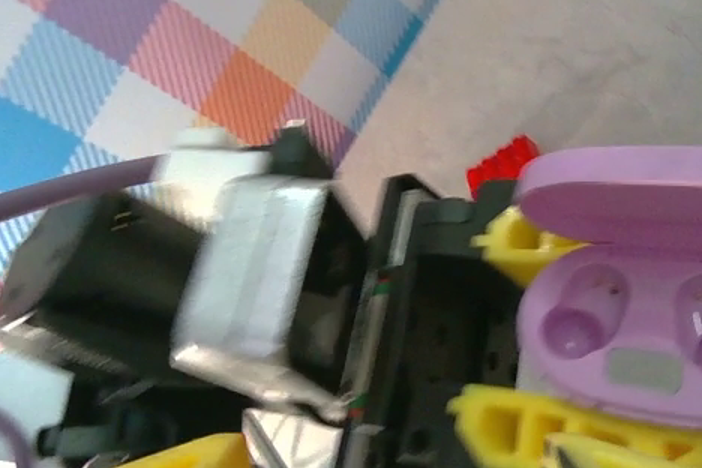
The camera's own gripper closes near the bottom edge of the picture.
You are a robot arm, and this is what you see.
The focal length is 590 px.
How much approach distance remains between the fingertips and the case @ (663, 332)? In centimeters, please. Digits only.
4
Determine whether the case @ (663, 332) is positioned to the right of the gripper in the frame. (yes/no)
yes
